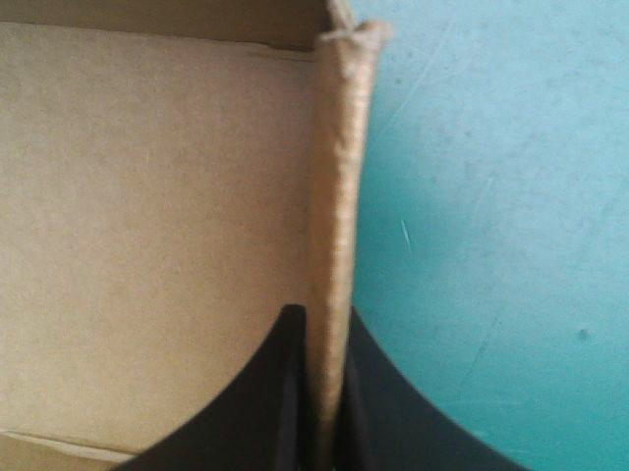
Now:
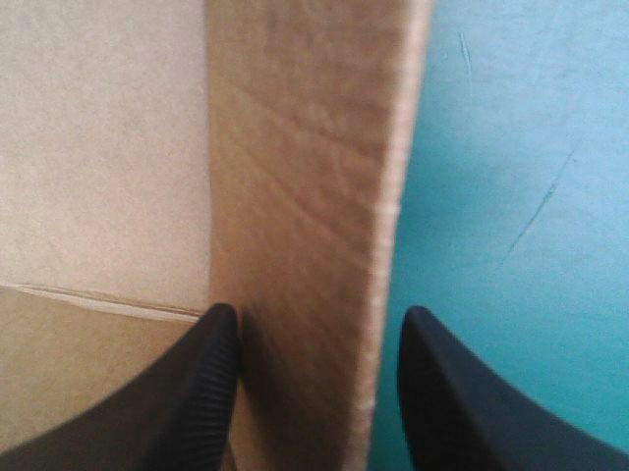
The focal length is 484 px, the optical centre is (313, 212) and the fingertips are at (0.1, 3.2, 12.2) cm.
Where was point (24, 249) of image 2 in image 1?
[11, 398]
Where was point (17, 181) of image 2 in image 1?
[8, 338]
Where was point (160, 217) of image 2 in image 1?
[139, 373]
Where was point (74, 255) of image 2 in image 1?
[58, 404]
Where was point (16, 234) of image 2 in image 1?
[4, 385]
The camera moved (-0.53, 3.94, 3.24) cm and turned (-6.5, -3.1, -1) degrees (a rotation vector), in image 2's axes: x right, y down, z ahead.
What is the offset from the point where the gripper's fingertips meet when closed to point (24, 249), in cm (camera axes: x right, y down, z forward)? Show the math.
In image 1: (11, 398)
Lens distortion: small
Corrected for the turn = (11, 398) rotated by (6.5, 3.1, 1) degrees = (53, 328)
Shift in y = 328 − 249 = 79 px
Pixels from centre = 328 − 212 = 116 px
Depth = (focal length × move down − pixels from centre × move ahead) ÷ shift = (484 × 3.94 − 116 × 3.24) ÷ 79 = (1906.96 − 375.84) ÷ 79 = 1531.12 ÷ 79 = 19.4 cm
Right of the camera = (x − centre x) × depth ÷ focal length = (24 − 313) × 19.4 ÷ 484 = -11.6 cm
Down from the camera = (y − centre y) × depth ÷ focal length = (249 − 212) × 19.4 ÷ 484 = 1.5 cm
From the fingertips = (right, down, depth) − fingertips = (-11.6, 1.5, 19.4) − (0.1, 3.2, 12.2) = (-11.7, -1.7, 7.2) cm
Between the fingers? no
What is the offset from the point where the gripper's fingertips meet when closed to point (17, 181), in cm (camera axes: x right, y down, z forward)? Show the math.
In image 1: (8, 338)
Lens distortion: small
Corrected for the turn = (8, 338) rotated by (6.5, 3.1, 1) degrees = (48, 273)
Shift in y = 273 − 181 = 92 px
Pixels from centre = 273 − 212 = 61 px
Depth = (focal length × move down − pixels from centre × move ahead) ÷ shift = (484 × 3.94 − 61 × 3.24) ÷ 92 = (1906.96 − 197.64) ÷ 92 = 1709.32 ÷ 92 = 18.6 cm
Right of the camera ≈ -11.2 cm
Down from the camera ≈ -1.2 cm
From the fingertips = (right, down, depth) − fingertips = (-11.2, -1.2, 18.6) − (0.1, 3.2, 12.2) = (-11.3, -4.4, 6.4) cm
Between the fingers? no
